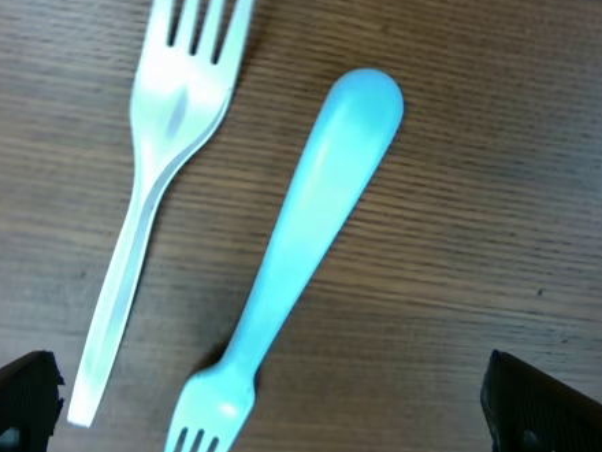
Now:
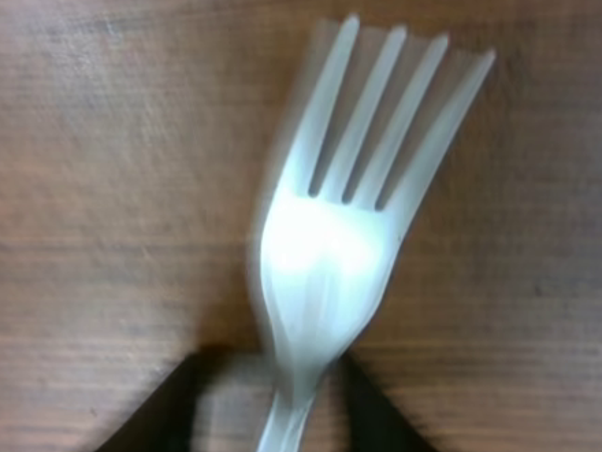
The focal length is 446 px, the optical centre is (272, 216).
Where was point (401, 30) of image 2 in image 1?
out of view
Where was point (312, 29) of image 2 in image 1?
out of view
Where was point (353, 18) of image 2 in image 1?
out of view
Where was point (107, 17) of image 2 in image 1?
out of view
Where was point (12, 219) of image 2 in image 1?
out of view
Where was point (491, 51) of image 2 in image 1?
out of view
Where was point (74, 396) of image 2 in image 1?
out of view
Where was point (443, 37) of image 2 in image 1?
out of view
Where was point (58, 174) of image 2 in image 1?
out of view
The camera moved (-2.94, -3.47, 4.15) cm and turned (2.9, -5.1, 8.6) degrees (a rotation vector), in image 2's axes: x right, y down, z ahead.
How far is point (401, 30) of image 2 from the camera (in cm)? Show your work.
Same point in image 1: out of view, so can't triangulate
Estimated depth ≈ 8.4 cm
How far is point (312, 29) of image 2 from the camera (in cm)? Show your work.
Same point in image 1: out of view, so can't triangulate
Estimated depth ≈ 8.5 cm
